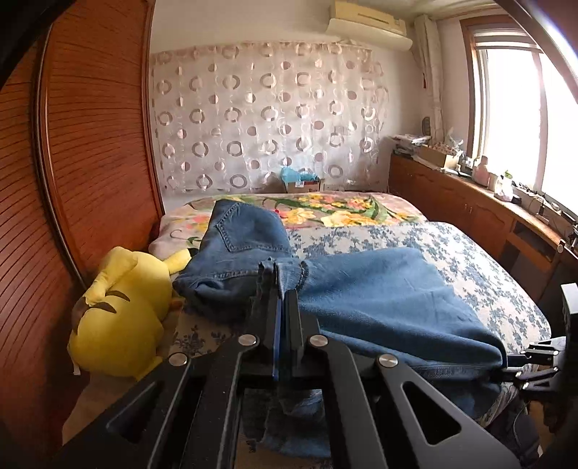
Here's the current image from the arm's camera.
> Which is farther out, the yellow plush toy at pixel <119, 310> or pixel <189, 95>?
Pixel <189, 95>
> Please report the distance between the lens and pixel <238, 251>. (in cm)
Roughly 33.3cm
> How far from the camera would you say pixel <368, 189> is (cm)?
Roughly 203.9cm
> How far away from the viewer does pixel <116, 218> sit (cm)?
Roughly 65.3cm
